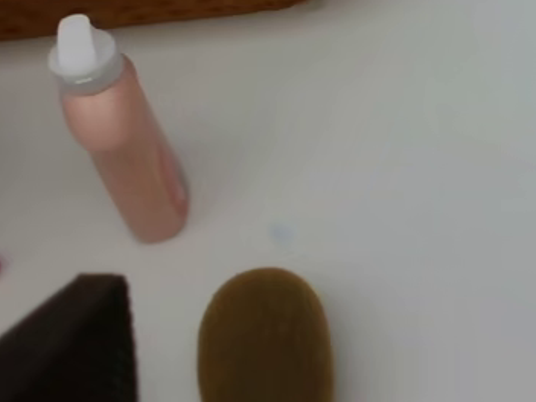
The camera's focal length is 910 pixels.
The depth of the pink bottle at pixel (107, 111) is 37.4 centimeters.
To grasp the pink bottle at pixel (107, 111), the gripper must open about 3.2 centimeters.
